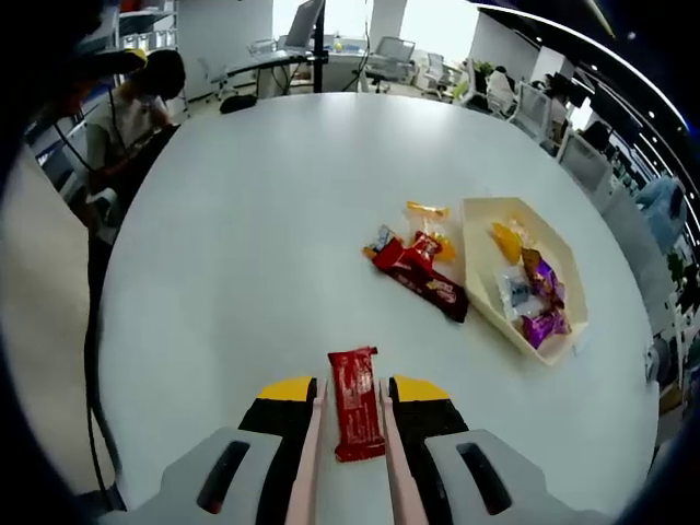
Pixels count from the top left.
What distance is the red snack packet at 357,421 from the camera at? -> 13.4cm
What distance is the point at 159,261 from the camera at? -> 18.9cm
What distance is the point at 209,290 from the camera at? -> 18.2cm
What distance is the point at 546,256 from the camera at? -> 23.6cm
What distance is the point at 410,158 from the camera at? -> 32.5cm
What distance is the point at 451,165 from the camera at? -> 33.1cm
